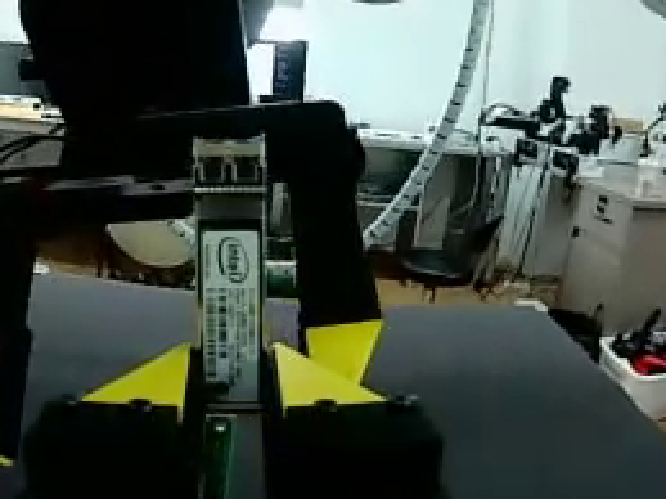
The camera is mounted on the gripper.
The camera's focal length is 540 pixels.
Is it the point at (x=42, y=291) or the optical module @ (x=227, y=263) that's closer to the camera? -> the optical module @ (x=227, y=263)
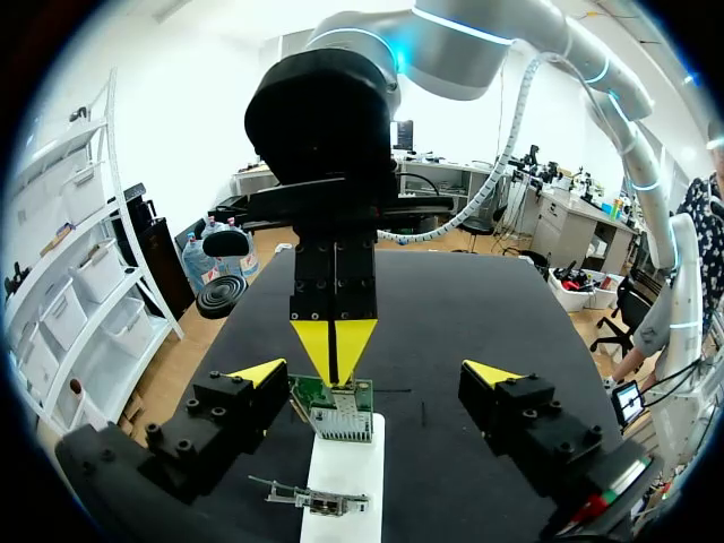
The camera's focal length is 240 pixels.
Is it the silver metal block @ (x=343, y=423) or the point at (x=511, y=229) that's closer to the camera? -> the silver metal block @ (x=343, y=423)
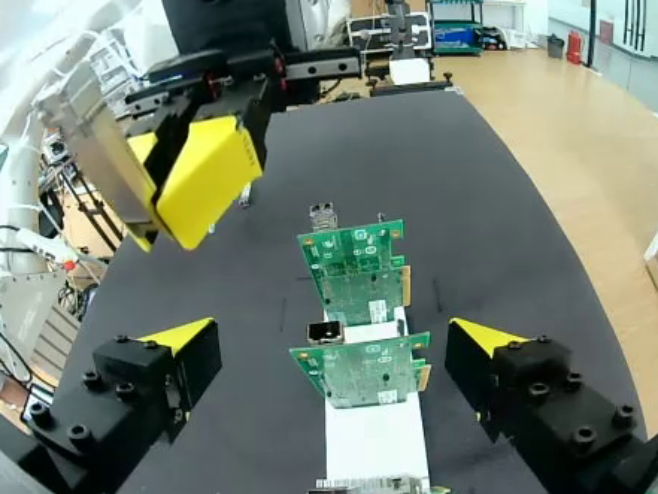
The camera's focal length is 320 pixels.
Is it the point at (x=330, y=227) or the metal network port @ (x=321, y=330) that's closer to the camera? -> the metal network port @ (x=321, y=330)
